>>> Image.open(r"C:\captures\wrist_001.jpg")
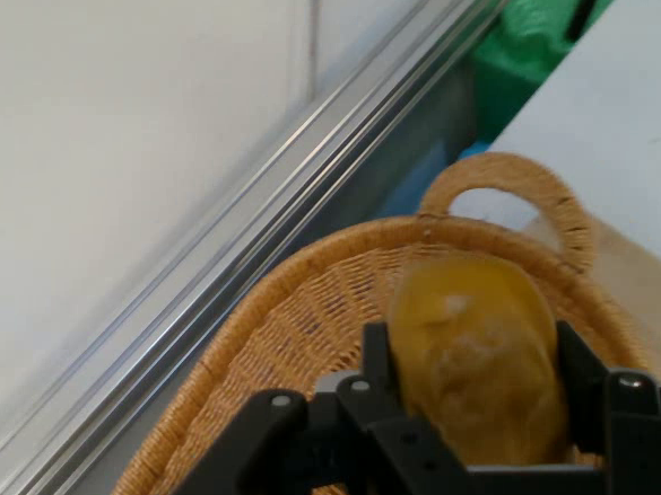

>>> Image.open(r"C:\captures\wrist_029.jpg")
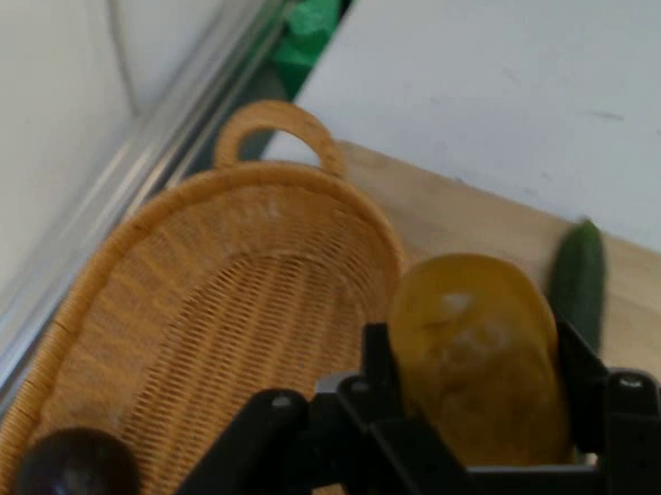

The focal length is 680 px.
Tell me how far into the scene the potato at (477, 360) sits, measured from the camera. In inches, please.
6.0 inches.
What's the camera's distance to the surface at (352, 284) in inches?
I'd say 21.0 inches.
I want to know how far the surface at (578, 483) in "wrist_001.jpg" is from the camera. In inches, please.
Roughly 4.2 inches from the viewpoint.
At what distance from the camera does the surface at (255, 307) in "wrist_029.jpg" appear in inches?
Estimated at 21.7 inches.
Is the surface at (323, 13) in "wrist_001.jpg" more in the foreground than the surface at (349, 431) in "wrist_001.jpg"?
no
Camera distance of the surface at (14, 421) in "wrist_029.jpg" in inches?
Close to 18.9 inches.
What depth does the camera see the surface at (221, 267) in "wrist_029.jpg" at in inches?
About 22.7 inches from the camera.
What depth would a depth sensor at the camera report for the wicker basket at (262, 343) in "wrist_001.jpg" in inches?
It's about 18.2 inches away.
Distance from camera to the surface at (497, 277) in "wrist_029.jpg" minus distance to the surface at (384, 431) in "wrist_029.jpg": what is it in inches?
The surface at (497, 277) in "wrist_029.jpg" sits 2.2 inches further back.
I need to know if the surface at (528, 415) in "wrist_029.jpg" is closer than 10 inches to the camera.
yes
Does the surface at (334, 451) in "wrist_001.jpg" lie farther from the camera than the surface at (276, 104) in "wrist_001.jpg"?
no
